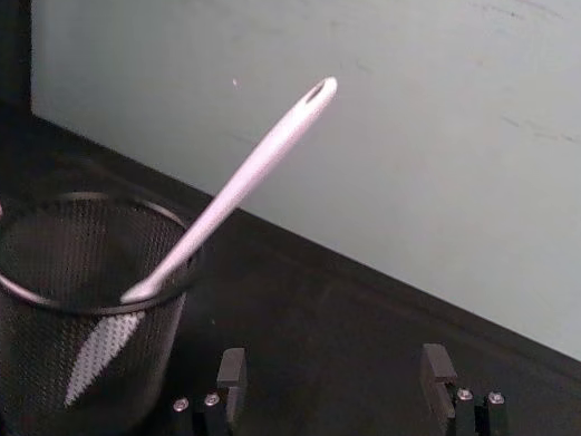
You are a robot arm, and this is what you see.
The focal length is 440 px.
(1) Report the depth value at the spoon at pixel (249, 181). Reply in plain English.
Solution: From where the picture was taken, the spoon at pixel (249, 181) is about 19.8 cm away.
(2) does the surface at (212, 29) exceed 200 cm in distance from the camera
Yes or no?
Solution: no
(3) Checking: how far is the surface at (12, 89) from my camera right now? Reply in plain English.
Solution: The image puts the surface at (12, 89) at a depth of 82.0 cm.
